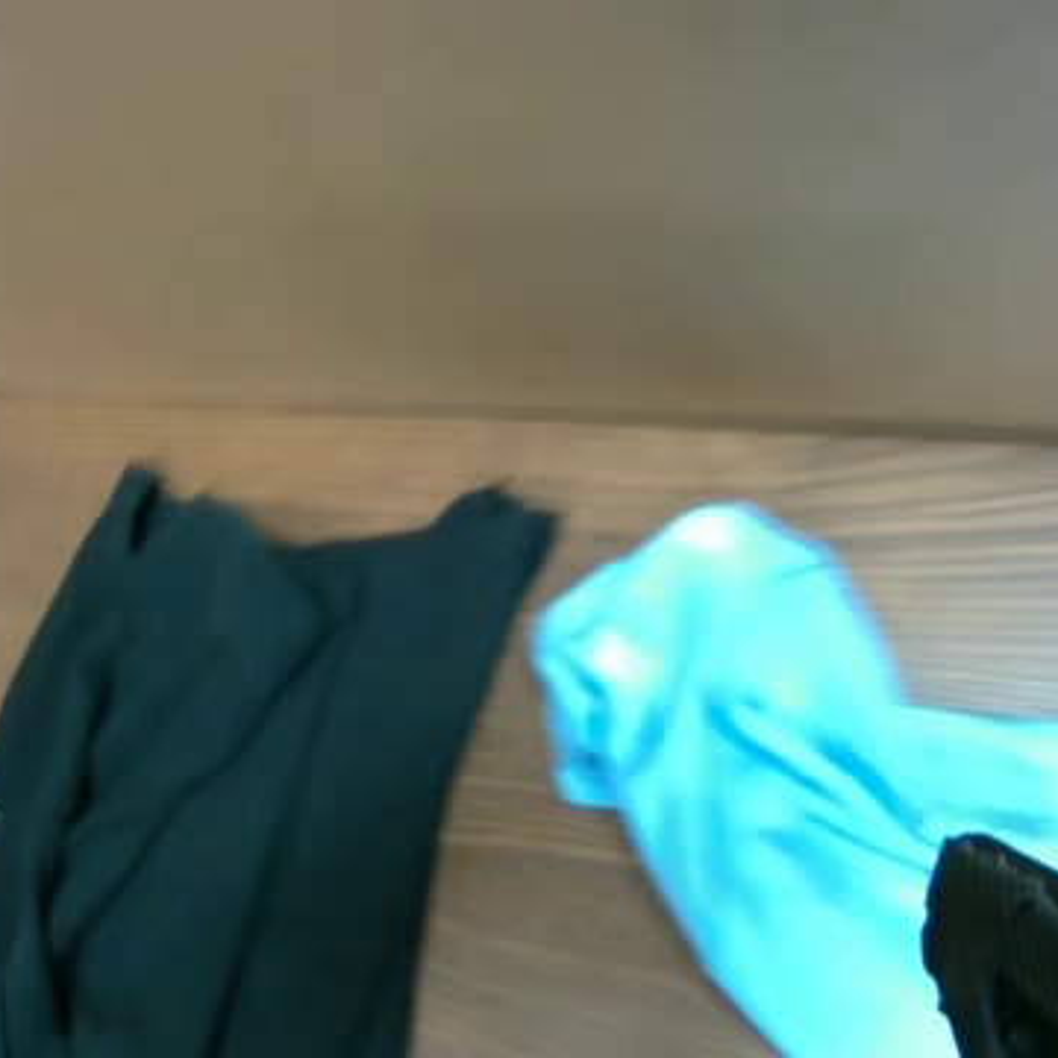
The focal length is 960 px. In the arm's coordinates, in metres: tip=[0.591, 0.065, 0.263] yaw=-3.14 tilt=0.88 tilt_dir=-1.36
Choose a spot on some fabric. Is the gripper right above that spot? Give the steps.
Fabric: pixel (245, 700)
Spot straight below the gripper: (654, 916)
Offset right in the picture ≈ -0.150 m
Offset up in the picture ≈ 0.076 m
Picture right, in the arm's axes = (cos(yaw), sin(yaw)) = (cos(-3.14), sin(-3.14)) = (-1.000, -0.002)
Picture up, in the arm's axes = (-sin(yaw), cos(yaw)) = (0.002, -1.000)
Move = offset right × picture right + offset up × picture up = -0.150 × (-1.000, -0.002) + 0.076 × (0.002, -1.000) = (0.150, -0.076) m
Target = tip + move = (0.591, 0.065) + (0.150, -0.076) = (0.741, -0.011) m
Distance to move = √(0.150² + (-0.076)²) = 0.168 m
Lined up (within 0.02 m)? 0.168 ≥ 0.02, so no
